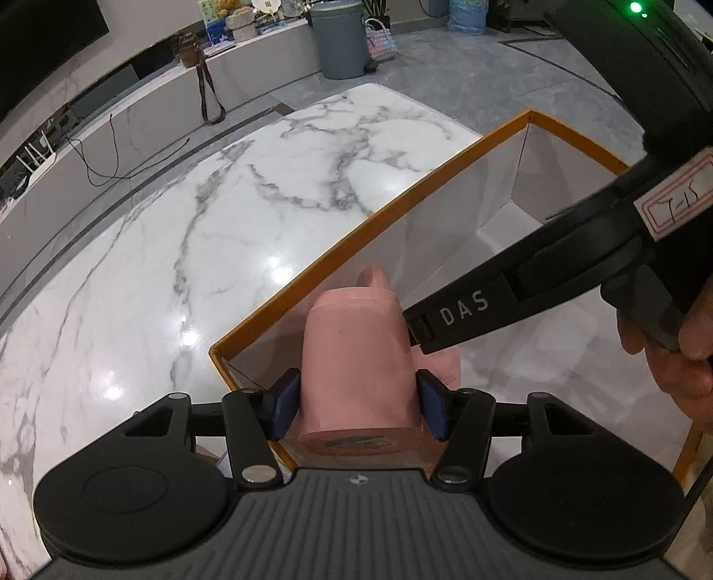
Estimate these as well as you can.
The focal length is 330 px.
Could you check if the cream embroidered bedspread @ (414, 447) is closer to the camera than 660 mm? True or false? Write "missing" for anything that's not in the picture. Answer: missing
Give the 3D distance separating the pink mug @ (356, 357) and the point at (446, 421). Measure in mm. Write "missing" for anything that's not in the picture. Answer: roughly 45 mm
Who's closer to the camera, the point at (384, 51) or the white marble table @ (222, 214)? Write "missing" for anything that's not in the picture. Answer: the white marble table @ (222, 214)
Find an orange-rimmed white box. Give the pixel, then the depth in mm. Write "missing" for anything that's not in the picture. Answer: (372, 221), 173 mm
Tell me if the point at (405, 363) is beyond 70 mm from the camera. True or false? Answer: true
